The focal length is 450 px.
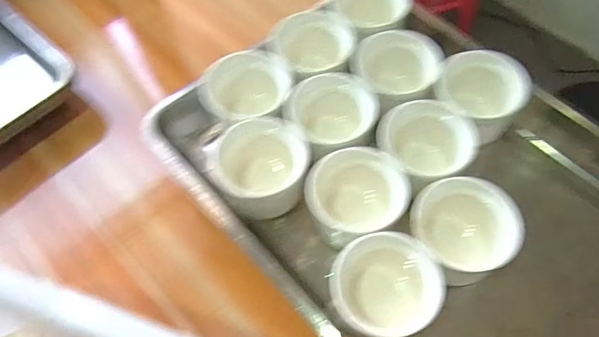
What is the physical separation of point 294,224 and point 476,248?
0.666ft

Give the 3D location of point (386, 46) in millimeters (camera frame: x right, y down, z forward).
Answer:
(107, -149, 555)

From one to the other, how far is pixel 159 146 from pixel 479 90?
1.255 feet

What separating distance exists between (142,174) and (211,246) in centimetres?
15.7

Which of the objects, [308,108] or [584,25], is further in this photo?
[584,25]

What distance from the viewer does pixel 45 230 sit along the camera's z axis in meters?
0.599

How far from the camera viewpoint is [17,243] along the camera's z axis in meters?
0.593

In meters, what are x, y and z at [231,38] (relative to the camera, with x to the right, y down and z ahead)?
(-0.114, -0.221, 0.786)

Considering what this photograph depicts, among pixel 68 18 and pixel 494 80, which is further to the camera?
pixel 68 18

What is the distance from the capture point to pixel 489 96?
53.4 centimetres

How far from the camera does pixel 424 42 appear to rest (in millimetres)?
535

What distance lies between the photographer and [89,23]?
82.7 cm

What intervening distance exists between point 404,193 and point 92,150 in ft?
1.656

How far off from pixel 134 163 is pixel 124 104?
0.171 m

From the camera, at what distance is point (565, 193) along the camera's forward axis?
50.2 centimetres

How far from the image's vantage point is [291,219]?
0.513 m

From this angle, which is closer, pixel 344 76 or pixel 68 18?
pixel 344 76

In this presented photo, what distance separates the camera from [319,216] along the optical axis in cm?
45.1

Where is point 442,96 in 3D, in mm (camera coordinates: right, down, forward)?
(165, -83, 514)

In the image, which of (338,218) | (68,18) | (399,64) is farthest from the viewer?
(68,18)

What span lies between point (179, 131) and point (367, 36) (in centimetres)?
25.6

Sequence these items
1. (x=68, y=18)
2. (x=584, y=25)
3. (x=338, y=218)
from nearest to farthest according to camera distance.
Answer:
(x=338, y=218)
(x=68, y=18)
(x=584, y=25)

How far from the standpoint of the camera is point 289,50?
1.980 ft
